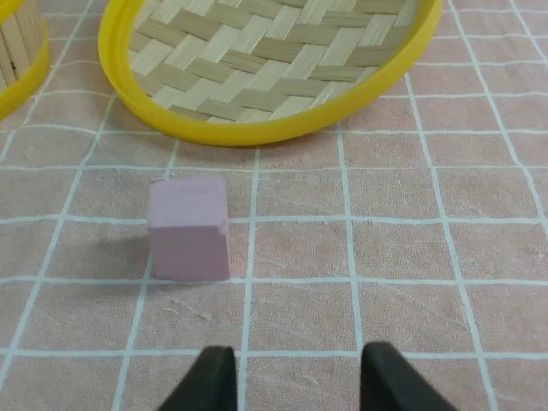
What's the depth of the spot at pixel [488, 304] in this frame?
Roughly 10.8 inches.
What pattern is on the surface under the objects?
It has a grid of pale lines on a pinkish-brown background.
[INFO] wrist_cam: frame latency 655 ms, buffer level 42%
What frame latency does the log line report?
The log line reports a frame latency of 655 ms.
From this vantage point, how far off is the spot at pixel [102, 315]?
Roughly 10.9 inches.
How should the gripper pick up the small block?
Grip it by two opposite sides
Roughly how much farther back than the spot at pixel [245, 283] is the spot at pixel [149, 142]?
Roughly 3.4 inches.
Distance of the pink-purple cube at [190, 229] from camera < 20 inches? Reply YES or NO.
YES.
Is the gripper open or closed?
It is open
